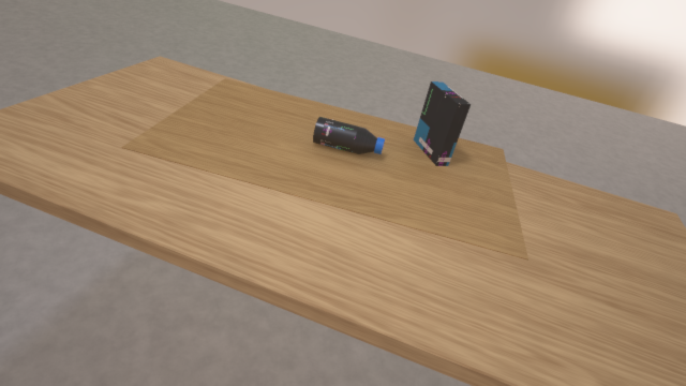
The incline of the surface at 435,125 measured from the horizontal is 90 deg.
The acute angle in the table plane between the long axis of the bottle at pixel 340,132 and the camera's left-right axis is 13 deg.
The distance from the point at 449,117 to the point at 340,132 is 199 millimeters.
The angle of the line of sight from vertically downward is 56 deg.
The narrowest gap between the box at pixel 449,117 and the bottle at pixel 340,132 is 98 millimeters.
